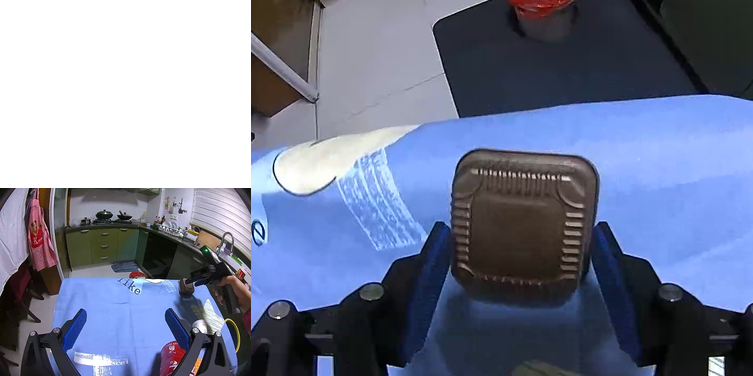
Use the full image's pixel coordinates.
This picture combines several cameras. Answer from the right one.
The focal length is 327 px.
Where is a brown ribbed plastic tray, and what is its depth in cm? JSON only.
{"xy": [524, 221], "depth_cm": 11.2}
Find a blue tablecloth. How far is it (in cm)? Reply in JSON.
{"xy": [681, 173], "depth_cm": 15.4}
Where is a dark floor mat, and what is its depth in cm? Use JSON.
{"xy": [550, 56], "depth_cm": 107.5}
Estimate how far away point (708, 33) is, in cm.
75.4
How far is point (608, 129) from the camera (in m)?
0.165
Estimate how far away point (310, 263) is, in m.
0.176
